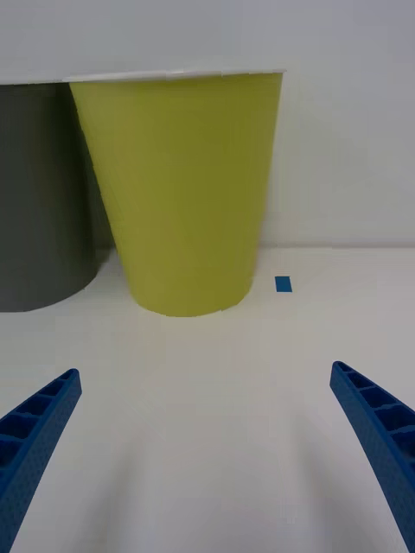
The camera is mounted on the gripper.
Say the depth of the light green bin near (185, 190). Reply in plain English.
I'd say 28.6 cm.
hey which is further back, pixel (324, 9) or pixel (144, 440)
Reply in plain English.
Pixel (324, 9) is further.
How far from the camera would you say pixel (154, 6) is? Reply in plain English.
The depth is 36.6 cm.
Give me the range from the camera to pixel (71, 201). Reply in plain English.
That's 37.3 cm.
